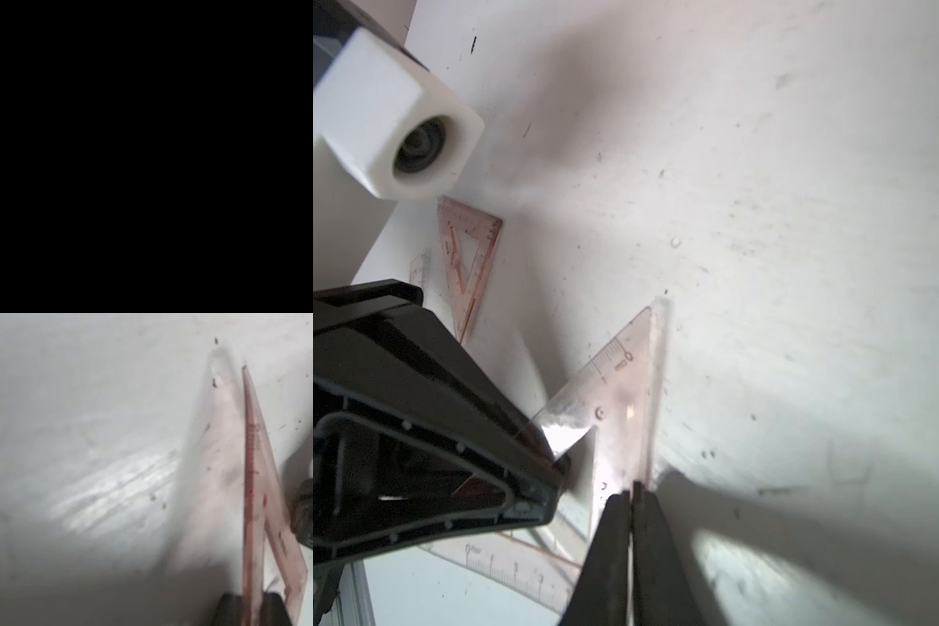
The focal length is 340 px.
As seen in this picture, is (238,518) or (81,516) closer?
(81,516)

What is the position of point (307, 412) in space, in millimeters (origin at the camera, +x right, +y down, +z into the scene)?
(49, -17, 103)

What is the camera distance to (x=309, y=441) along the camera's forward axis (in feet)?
0.353

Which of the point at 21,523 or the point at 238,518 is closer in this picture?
the point at 21,523

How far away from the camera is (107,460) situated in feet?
0.230

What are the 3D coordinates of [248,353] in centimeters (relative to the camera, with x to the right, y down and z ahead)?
(2.3, -2.8, 8.2)

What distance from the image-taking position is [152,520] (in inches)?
3.18

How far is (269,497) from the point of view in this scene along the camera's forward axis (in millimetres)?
97

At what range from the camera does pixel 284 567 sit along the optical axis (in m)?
0.106

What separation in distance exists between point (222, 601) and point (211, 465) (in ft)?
0.114

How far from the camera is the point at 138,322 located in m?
0.064

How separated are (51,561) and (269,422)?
61 mm

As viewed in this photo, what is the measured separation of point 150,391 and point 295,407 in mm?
53

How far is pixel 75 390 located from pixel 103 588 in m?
0.038

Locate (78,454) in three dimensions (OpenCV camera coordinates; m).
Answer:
(-0.013, -0.003, 0.067)

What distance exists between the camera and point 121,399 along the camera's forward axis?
0.067 m

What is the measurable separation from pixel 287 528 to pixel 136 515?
0.054 m

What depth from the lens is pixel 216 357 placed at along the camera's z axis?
0.076 m

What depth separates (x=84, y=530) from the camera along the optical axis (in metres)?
0.072

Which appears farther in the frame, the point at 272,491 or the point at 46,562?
the point at 272,491
